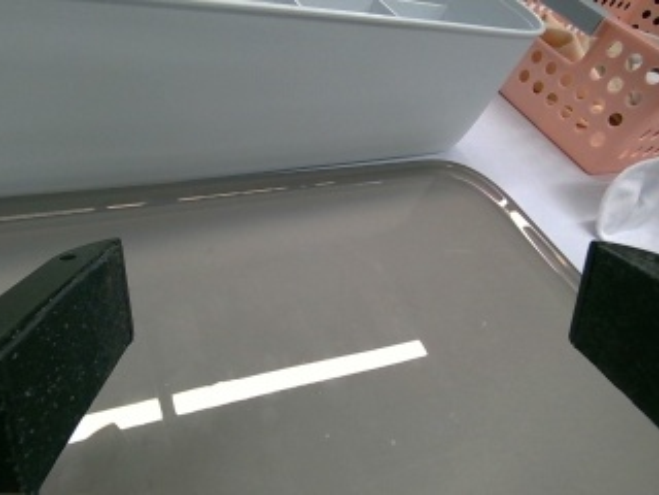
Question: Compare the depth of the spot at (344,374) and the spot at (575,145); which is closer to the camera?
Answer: The spot at (344,374) is the nearer one.

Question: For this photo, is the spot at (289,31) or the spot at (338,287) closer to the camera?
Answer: The closer one is the spot at (289,31).

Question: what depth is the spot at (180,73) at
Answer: It's roughly 139 millimetres from the lens.

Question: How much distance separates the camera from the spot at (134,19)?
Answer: Looks like 119 millimetres.

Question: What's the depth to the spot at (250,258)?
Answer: It's roughly 168 millimetres from the lens.

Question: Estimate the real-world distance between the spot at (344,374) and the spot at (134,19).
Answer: Looks like 125 millimetres.

